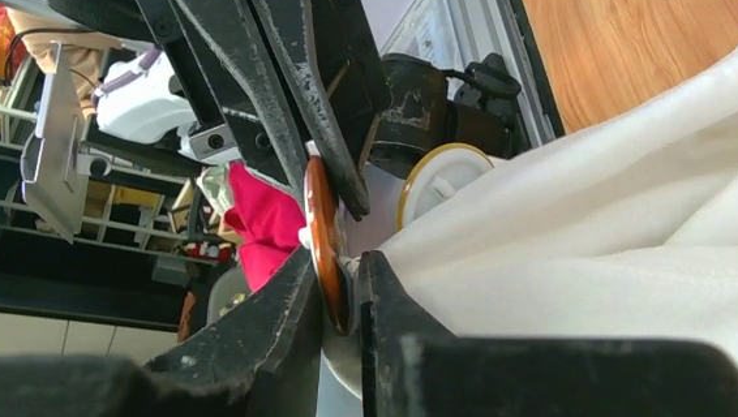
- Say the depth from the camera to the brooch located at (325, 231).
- ~126 mm.
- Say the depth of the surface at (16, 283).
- ~4151 mm.
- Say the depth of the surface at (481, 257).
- ~171 mm.
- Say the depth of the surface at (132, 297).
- ~4525 mm.
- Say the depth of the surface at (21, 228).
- ~4353 mm.
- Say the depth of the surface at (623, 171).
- ~182 mm.
